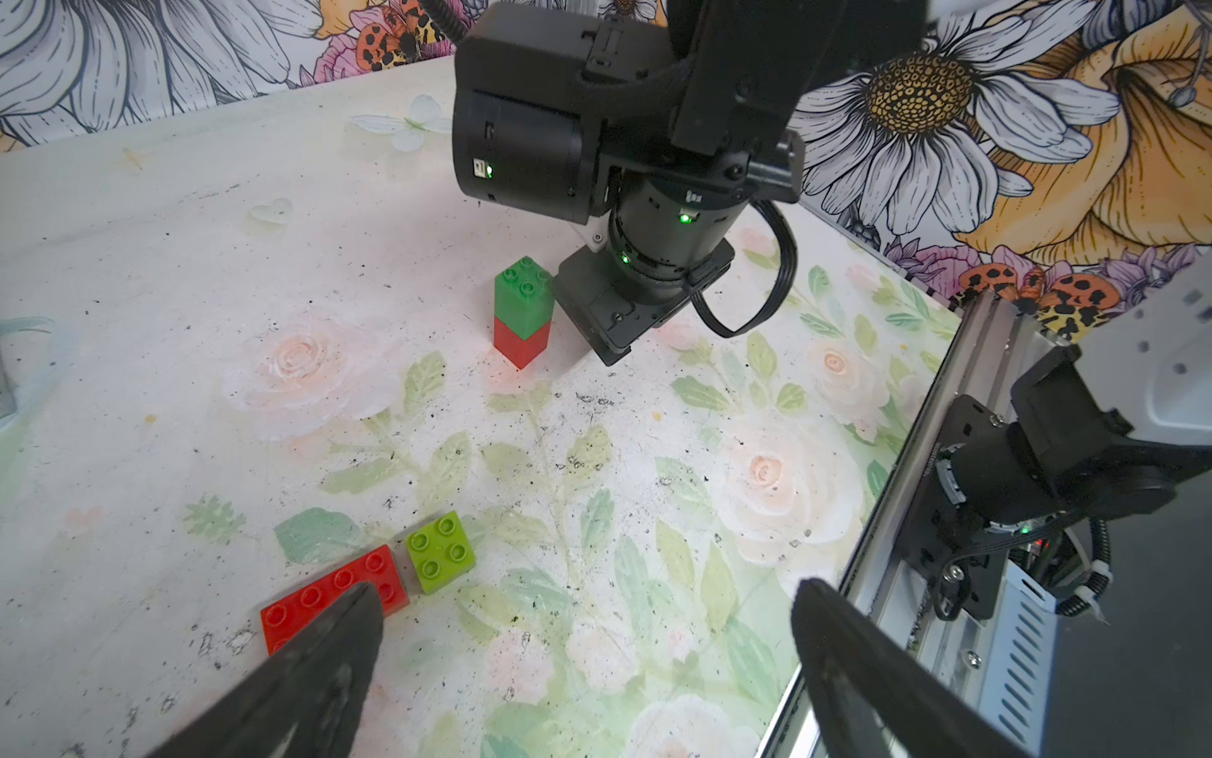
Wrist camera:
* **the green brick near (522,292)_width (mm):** 46
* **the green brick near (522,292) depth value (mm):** 288
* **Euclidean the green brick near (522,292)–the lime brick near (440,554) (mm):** 159
